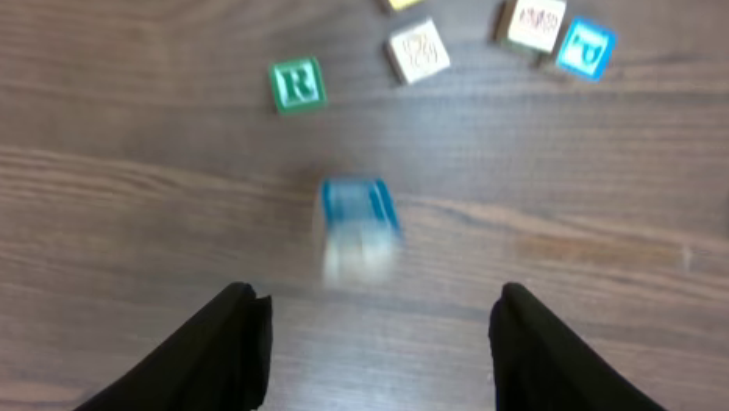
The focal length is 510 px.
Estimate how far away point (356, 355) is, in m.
0.351
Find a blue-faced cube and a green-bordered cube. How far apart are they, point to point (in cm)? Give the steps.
Blue-faced cube: at (589, 42), depth ≈ 31.2 cm
Green-bordered cube: at (297, 82), depth ≈ 30.9 cm
Gap in the image plane ≈ 18.1 cm
Depth gap = 31.2 - 30.9 = 0.3 cm
Total distance = sqrt(gap in the image plane^2 + depth gap^2) = sqrt(18.1^2 + 0.3^2) = 18.1 cm
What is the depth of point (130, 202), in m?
0.341
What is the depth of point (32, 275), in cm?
34.2
